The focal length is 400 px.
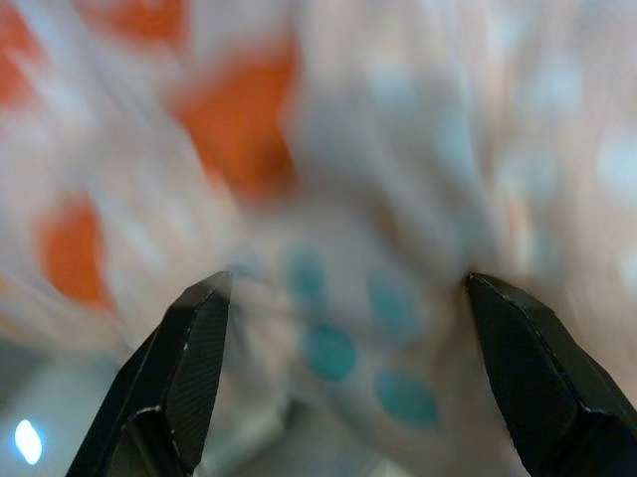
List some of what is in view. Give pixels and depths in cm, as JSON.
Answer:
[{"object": "patterned fabric", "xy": [338, 247], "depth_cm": 10.0}]

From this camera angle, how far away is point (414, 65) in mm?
86

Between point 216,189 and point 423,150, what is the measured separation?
0.182 feet

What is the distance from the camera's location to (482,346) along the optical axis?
96mm

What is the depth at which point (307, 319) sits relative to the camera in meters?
0.106

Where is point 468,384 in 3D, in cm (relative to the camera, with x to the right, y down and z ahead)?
(3.7, 3.8, 10.1)

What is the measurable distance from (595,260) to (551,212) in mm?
14

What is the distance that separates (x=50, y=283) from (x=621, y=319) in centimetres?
17.0

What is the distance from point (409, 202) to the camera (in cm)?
9.1

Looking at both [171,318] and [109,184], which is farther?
[109,184]

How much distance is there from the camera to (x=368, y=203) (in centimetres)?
9.4

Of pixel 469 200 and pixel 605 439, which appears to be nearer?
pixel 605 439

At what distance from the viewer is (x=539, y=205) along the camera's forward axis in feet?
0.297

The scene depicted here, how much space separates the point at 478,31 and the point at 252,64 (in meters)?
0.054

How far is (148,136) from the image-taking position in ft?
0.368

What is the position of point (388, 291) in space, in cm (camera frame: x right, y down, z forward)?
(1.7, 1.4, 9.9)

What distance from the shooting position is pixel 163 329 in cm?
7.9
